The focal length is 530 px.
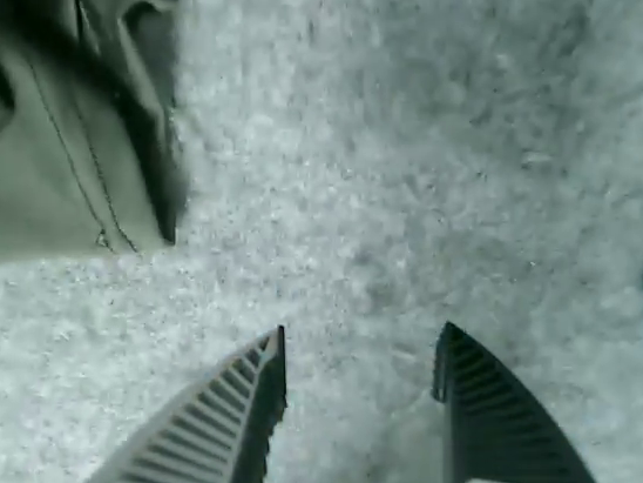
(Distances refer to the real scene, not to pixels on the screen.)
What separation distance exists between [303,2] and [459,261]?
9.8 centimetres

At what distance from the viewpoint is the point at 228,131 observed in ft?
0.54

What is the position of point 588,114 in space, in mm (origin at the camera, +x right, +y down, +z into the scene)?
(81, -39, 164)

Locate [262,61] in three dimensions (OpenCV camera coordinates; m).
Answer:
(-0.017, -0.052, 0.156)

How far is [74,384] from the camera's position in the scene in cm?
20.0

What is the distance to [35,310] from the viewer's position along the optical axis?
0.19 meters

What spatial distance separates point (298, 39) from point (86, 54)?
0.187ft

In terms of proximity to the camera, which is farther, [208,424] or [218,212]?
[218,212]

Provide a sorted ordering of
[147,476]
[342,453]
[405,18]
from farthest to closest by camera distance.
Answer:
[342,453] → [405,18] → [147,476]

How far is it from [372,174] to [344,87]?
2.9 cm

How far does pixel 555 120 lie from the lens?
165 millimetres

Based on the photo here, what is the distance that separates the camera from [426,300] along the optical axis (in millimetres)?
195

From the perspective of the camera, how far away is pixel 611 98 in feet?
0.53

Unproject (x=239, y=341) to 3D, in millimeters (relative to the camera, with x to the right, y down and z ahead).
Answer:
(-30, 37, 197)

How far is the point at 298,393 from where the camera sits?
8.27 inches

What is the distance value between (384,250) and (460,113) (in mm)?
52

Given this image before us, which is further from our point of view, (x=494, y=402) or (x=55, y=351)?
(x=55, y=351)

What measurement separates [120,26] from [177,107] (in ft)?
0.09

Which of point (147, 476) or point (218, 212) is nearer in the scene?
point (147, 476)

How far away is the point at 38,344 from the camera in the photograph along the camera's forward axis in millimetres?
193

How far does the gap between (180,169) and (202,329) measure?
60 mm

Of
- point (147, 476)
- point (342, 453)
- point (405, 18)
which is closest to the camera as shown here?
point (147, 476)

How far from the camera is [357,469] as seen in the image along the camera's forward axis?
0.742ft
